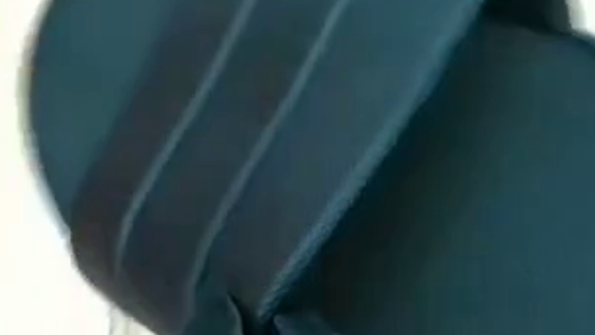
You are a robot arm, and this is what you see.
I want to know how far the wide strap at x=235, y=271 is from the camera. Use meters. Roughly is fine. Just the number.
0.11
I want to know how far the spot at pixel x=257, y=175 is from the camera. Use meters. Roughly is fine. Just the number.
0.11
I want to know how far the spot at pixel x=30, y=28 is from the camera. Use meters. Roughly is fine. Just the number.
0.20
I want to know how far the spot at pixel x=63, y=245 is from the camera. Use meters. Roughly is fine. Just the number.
0.18
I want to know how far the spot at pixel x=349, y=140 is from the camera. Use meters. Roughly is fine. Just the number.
0.11
